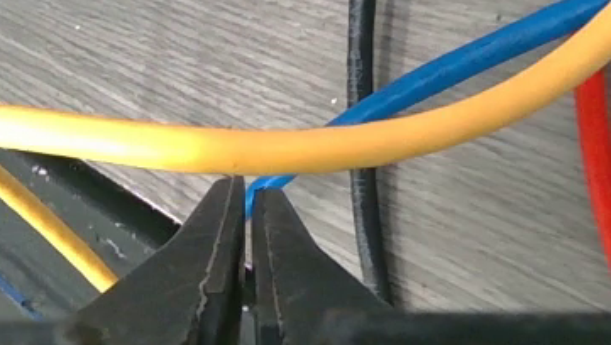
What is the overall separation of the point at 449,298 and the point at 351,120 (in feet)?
0.163

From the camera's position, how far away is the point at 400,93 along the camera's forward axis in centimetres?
15.3

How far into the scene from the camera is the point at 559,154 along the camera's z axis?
0.157 metres

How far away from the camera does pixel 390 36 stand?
177 millimetres

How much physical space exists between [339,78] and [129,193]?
10.2 cm

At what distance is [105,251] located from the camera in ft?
0.863

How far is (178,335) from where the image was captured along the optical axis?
78 mm

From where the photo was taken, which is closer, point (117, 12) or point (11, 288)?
point (117, 12)

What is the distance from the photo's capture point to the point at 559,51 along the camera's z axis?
0.342ft

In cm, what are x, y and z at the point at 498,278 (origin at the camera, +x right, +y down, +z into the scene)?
(4.3, 2.3, 16.9)

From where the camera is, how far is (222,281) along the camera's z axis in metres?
0.096

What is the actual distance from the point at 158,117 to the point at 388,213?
8.9cm

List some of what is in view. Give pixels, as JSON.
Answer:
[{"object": "yellow cable", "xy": [383, 144]}]

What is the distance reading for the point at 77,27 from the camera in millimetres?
257

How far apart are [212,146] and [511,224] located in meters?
0.092

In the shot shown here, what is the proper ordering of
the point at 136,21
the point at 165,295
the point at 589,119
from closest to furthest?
1. the point at 165,295
2. the point at 589,119
3. the point at 136,21

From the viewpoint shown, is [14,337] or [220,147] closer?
[14,337]

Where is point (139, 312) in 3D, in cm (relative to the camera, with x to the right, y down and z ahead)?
(-1.9, 1.6, 8.4)
